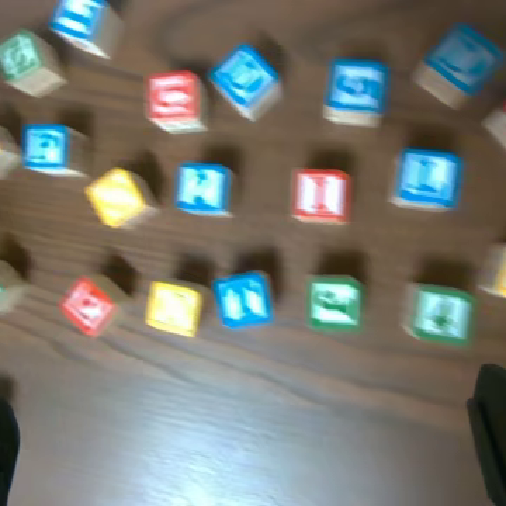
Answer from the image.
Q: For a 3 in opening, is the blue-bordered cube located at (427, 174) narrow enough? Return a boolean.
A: True
